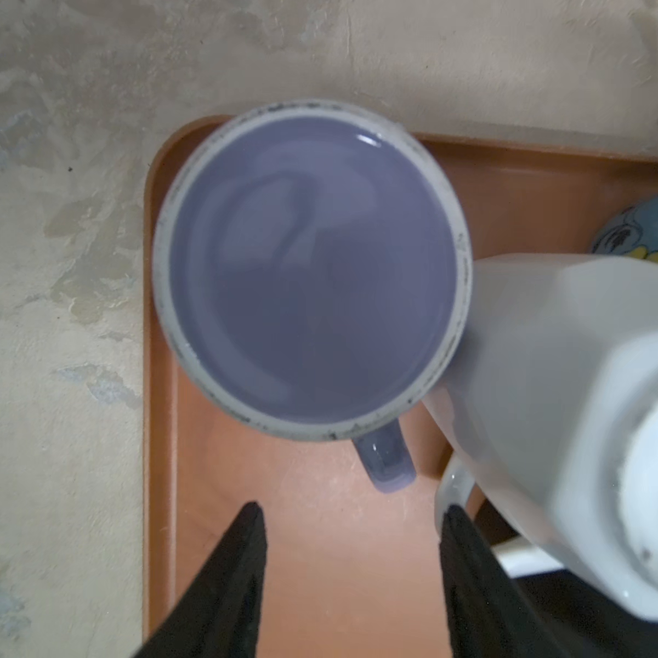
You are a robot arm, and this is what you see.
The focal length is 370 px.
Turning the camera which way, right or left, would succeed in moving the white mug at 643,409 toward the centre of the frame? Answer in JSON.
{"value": "right"}
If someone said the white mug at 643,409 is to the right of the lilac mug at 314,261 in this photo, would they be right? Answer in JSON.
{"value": "yes"}
